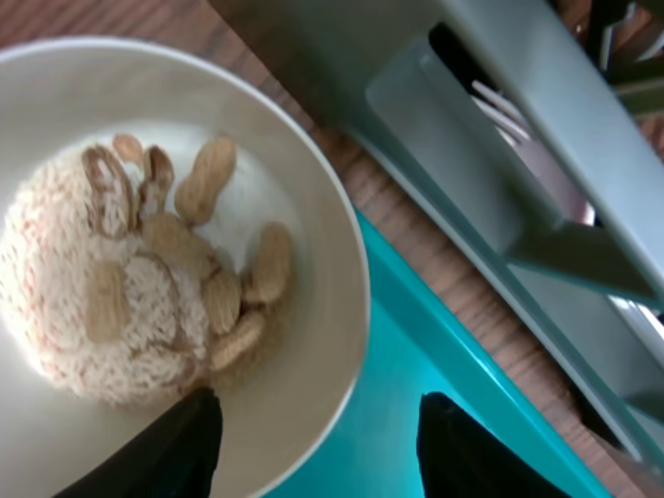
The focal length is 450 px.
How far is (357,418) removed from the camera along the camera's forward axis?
6.50 inches

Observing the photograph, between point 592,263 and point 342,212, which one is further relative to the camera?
point 342,212

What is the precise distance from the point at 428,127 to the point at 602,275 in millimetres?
44

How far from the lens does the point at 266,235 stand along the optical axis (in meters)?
0.14

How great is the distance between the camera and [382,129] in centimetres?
10.5

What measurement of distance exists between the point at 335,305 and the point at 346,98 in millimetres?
54

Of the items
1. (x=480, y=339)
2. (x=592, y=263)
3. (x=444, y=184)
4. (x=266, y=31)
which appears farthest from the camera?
(x=480, y=339)

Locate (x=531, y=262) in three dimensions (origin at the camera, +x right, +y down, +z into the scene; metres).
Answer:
(0.043, 0.003, 0.099)

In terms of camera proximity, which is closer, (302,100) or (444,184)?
(444,184)

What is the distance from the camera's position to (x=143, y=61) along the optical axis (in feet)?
0.33

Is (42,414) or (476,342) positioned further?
(476,342)

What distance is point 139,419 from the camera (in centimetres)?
14.3

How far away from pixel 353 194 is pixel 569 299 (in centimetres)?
7.3

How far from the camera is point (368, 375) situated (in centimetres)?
16.2

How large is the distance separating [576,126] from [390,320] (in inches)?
4.46

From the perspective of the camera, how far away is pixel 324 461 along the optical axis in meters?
0.17

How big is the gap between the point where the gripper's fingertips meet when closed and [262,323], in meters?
0.05

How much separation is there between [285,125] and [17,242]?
88 millimetres

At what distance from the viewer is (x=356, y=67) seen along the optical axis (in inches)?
3.70

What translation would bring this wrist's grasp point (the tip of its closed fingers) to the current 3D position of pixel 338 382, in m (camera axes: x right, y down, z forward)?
(0.005, 0.000, 0.021)

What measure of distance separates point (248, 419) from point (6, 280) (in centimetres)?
8.1

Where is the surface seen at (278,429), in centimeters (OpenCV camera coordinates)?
(-1.5, 5.1, 12.5)

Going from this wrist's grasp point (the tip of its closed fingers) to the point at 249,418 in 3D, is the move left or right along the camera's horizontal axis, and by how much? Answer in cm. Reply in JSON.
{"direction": "left", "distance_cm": 2.2}

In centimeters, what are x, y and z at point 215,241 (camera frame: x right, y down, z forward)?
(-3.7, -0.2, 14.2)

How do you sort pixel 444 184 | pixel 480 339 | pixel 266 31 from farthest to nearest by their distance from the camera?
1. pixel 480 339
2. pixel 266 31
3. pixel 444 184

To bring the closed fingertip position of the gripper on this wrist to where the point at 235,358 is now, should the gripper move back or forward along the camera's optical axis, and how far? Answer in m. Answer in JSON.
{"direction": "forward", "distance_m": 0.051}

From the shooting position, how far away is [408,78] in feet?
0.30
